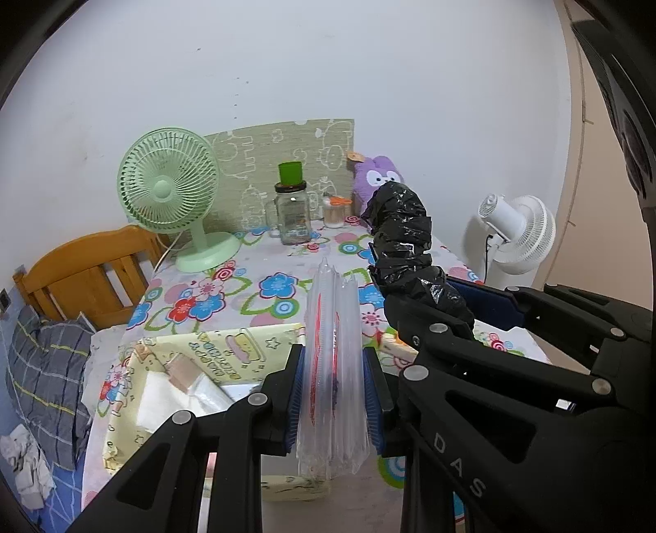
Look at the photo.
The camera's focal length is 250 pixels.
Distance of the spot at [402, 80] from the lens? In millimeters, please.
499mm.
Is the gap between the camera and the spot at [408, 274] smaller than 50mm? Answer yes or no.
No.
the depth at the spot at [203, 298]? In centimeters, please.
43.6cm.
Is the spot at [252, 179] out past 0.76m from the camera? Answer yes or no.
No.
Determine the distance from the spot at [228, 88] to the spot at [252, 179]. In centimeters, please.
26.4cm.
